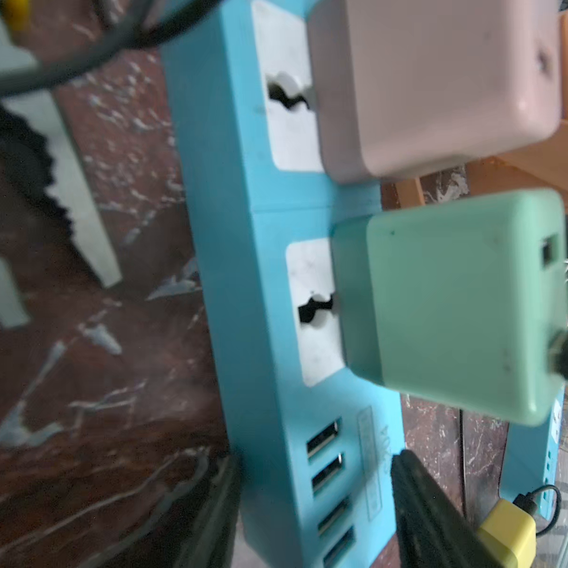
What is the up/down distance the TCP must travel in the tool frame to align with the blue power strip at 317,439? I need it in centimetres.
up: 1.5 cm
